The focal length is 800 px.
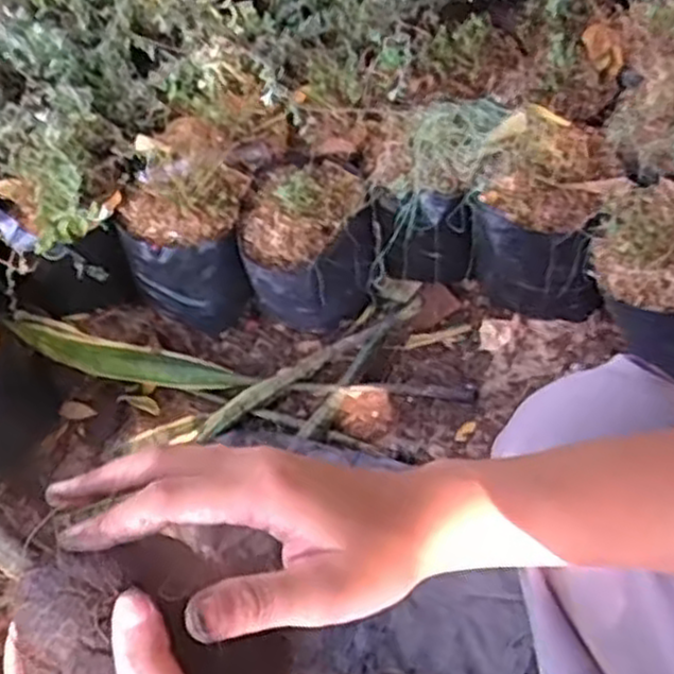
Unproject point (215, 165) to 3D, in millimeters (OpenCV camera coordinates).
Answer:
(-140, -199, 906)

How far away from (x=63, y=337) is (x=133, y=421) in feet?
0.427

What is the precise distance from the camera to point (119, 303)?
0.960 metres

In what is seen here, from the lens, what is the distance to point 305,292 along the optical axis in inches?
33.74

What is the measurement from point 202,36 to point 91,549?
2.466 ft

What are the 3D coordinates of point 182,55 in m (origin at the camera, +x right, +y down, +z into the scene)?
(-0.186, -0.336, 0.926)

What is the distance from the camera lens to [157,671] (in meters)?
0.280

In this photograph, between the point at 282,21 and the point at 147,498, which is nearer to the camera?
the point at 147,498

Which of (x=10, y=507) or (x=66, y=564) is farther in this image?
(x=10, y=507)

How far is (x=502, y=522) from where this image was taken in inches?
13.13

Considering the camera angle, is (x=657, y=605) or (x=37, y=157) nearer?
(x=657, y=605)

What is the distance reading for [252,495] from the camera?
308 mm

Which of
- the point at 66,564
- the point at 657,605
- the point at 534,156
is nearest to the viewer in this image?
the point at 66,564

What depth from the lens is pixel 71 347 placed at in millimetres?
913

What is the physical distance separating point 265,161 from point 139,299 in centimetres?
22.6

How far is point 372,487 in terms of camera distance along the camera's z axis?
0.336m

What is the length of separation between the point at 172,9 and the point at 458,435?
585 millimetres

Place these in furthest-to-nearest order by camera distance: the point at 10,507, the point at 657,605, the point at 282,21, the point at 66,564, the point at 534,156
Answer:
the point at 282,21 > the point at 10,507 > the point at 534,156 > the point at 657,605 > the point at 66,564

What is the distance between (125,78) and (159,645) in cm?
78.6

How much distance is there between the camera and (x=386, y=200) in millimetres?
853

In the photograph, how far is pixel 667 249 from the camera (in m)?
0.698

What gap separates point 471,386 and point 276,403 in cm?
21.9

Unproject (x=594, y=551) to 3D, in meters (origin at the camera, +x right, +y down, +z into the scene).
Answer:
(0.106, 0.088, 0.344)
